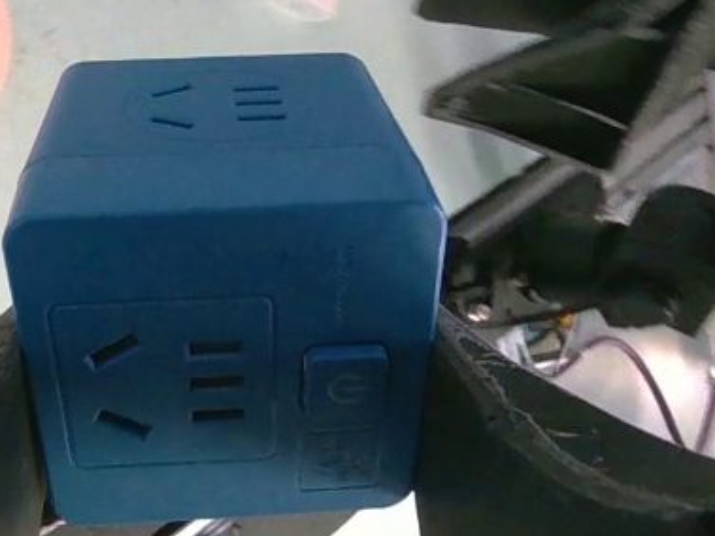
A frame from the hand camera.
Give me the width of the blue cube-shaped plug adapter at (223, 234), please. 5.7 centimetres
